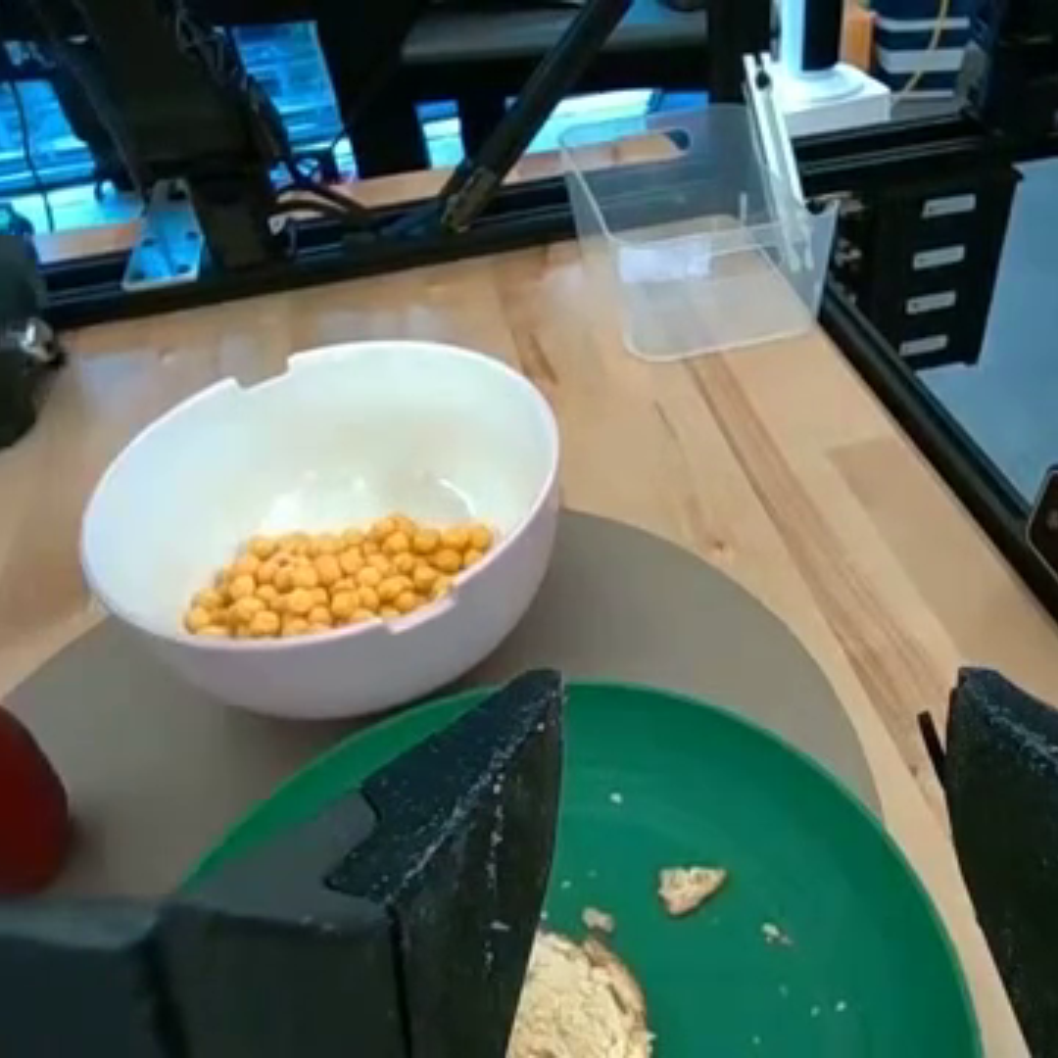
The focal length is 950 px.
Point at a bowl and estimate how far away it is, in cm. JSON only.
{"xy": [395, 427], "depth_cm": 44.5}
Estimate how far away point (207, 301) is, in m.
0.663
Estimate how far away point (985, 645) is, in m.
0.407
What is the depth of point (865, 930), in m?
0.298
